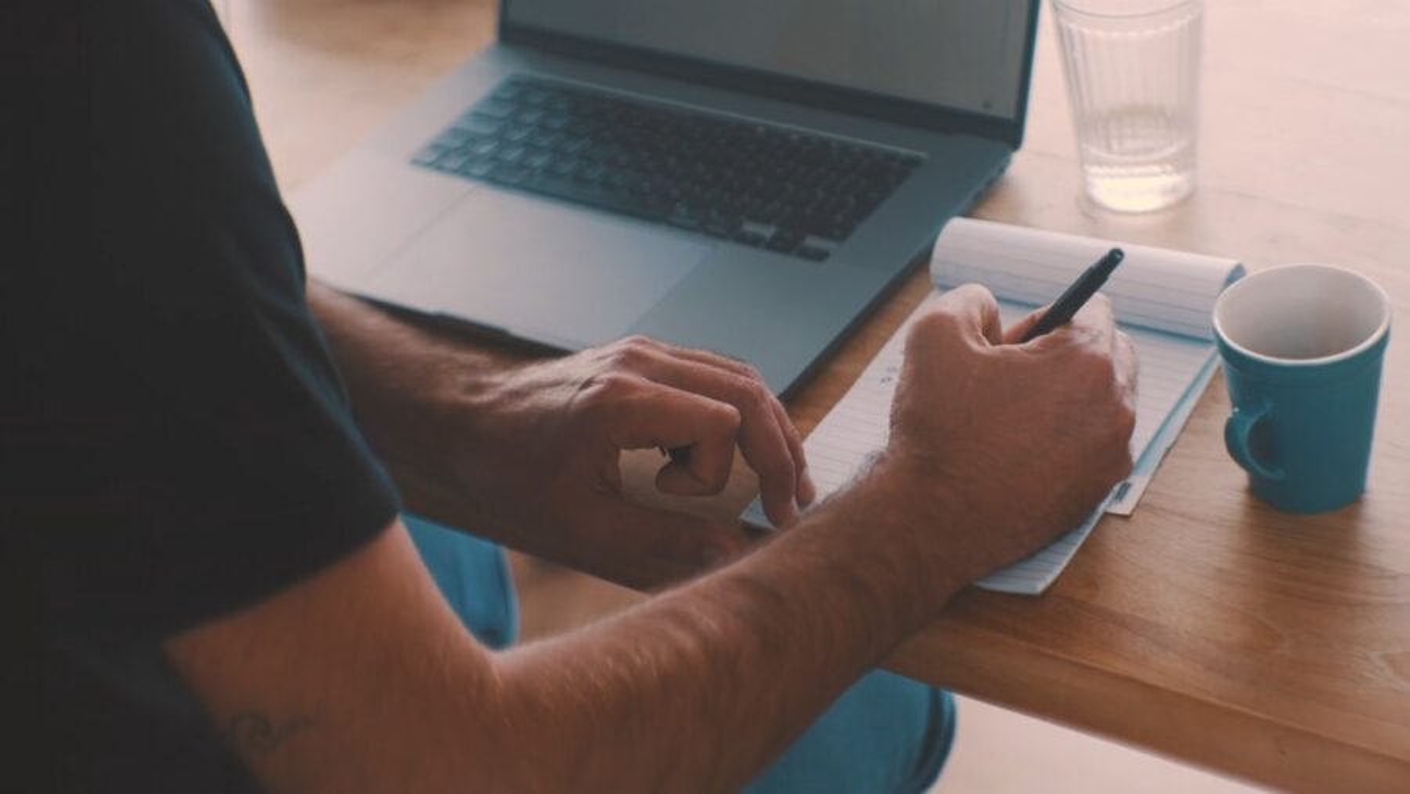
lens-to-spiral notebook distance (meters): 1.36
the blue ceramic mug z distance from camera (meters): 1.19
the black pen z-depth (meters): 1.27
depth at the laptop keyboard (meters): 1.50
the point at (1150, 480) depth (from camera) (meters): 1.26
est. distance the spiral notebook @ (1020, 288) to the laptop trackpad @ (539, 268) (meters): 0.24
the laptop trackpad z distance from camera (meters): 1.45
